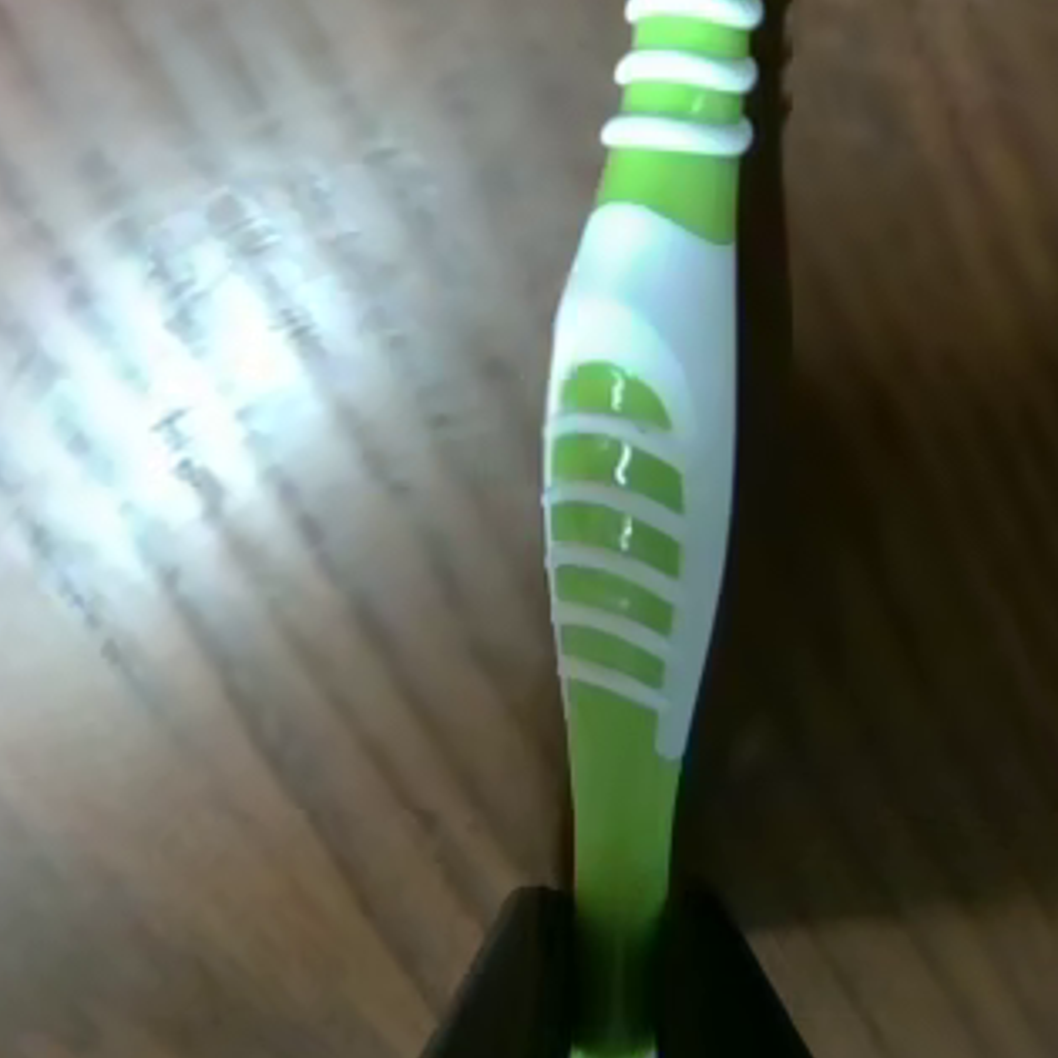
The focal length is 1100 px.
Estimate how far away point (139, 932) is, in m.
0.108
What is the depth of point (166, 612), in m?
0.091
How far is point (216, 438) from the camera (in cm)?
8.3
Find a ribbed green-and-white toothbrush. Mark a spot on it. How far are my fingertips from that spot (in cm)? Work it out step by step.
Where the fingertips would meet: pixel (576, 942), depth ≈ 9.5 cm
Ribbed green-and-white toothbrush: pixel (639, 381), depth ≈ 7.4 cm
Forward = object depth − fingertip depth = 7.4 − 9.5 = -2.1 cm
Right of the fingertips ≈ 0.5 cm
Down from the fingertips ≈ -4.6 cm
Total distance = √(forward² + right² + down²) = √((-2.1)² + 0.5² + (-4.6)²) = 5.1 cm
